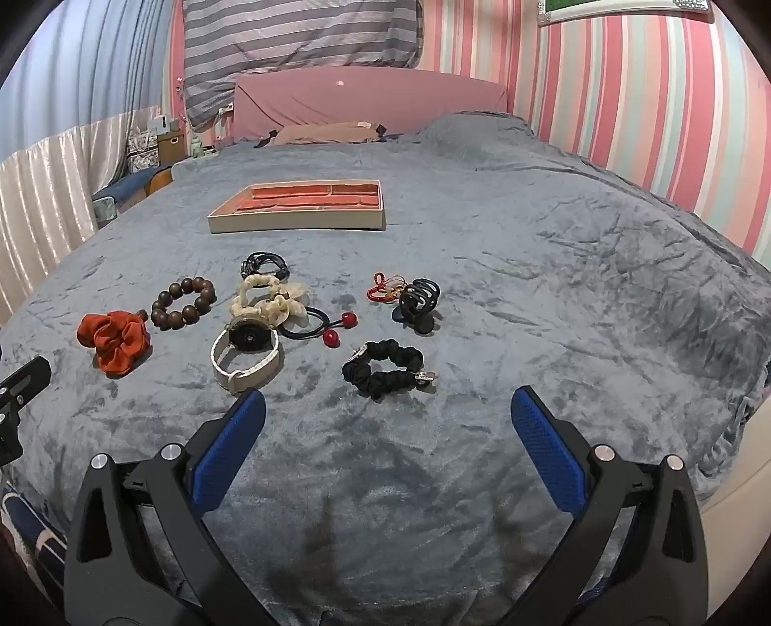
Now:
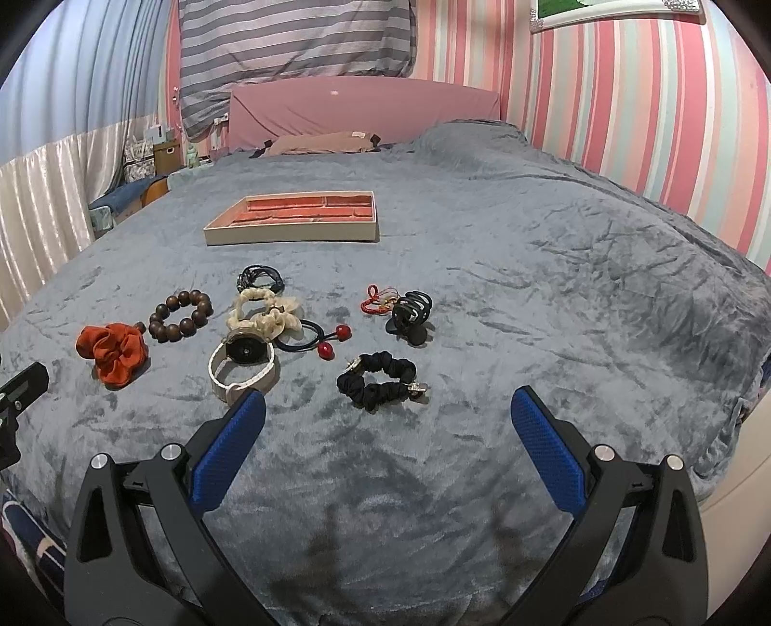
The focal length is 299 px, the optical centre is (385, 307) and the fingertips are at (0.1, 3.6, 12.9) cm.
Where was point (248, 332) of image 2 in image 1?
[252, 319]
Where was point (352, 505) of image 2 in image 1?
[356, 498]
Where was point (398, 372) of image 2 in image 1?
[404, 360]
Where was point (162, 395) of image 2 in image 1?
[163, 383]
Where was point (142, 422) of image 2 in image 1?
[143, 411]
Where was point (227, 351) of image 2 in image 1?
[230, 338]
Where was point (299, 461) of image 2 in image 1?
[302, 451]
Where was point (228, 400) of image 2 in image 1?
[231, 388]
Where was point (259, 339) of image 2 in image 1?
[263, 326]
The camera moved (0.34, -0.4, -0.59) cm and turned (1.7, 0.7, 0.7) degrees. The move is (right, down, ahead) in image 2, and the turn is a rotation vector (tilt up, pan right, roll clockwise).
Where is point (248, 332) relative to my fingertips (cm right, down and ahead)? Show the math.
In image 1: (252, 319)
Lens distortion: small
Without the rotation = (252, 319) rotated by (-1.7, -0.7, -0.7) degrees = (248, 330)
Parallax in y = 330 - 332 = -2 px, too small to triangulate
Estimated depth ~ 26.5 cm
Right of the camera ~ -13.2 cm
Down from the camera ~ 2.4 cm
From the fingertips = (right, down, depth) - fingertips = (-13.2, 2.4, 26.5) - (0.1, 3.6, 12.9) = (-13.3, -1.2, 13.6) cm
Between the fingers? no
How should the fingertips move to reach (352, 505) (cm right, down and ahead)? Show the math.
In image 1: (356, 498)
Lens distortion: too large to triangulate
Estimated depth ~ 17.0 cm
Right of the camera ~ -2.3 cm
Down from the camera ~ 13.6 cm
From the fingertips = (right, down, depth) - fingertips = (-2.3, 13.6, 17.0) - (0.1, 3.6, 12.9) = (-2.4, 10.0, 4.1) cm
Between the fingers? no
